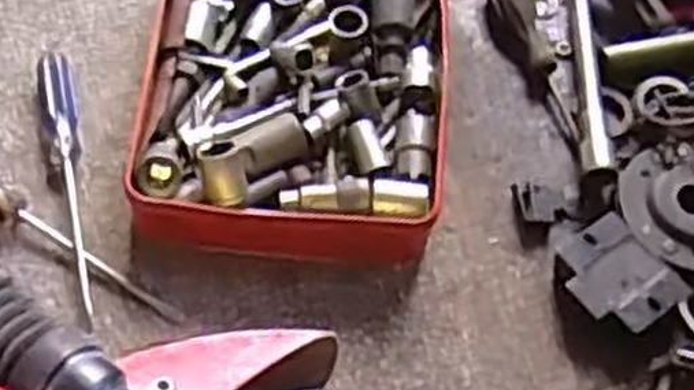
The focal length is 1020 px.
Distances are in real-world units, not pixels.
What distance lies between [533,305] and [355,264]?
125 millimetres

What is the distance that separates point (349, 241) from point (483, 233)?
0.099m

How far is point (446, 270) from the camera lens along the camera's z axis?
2.364 feet

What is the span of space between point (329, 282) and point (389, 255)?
0.155 feet

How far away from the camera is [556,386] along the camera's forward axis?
0.682 m

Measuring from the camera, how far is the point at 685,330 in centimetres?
70.6

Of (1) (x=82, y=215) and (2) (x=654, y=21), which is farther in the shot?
(2) (x=654, y=21)

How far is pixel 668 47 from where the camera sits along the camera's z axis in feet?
2.607

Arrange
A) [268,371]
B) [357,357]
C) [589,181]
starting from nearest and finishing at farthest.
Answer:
[268,371], [357,357], [589,181]

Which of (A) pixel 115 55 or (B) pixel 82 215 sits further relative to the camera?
(A) pixel 115 55

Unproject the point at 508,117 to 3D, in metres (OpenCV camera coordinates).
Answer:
(0.123, -0.060, 0.786)

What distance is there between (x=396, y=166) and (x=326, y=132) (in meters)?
0.056

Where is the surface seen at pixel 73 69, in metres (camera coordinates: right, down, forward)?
(-0.213, -0.098, 0.782)

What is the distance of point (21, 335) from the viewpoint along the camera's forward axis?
485 millimetres

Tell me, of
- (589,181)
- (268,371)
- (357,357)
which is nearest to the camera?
(268,371)

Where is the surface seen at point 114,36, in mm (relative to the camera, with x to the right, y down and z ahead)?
(-185, -126, 802)

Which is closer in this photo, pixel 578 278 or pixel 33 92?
pixel 578 278

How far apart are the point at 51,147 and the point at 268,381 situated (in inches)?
10.96

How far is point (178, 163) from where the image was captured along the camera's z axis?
2.328 ft

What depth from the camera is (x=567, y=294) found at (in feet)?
2.316

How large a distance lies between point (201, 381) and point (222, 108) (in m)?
0.271

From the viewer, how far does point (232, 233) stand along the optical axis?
0.695 metres

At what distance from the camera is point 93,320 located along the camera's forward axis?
2.220ft
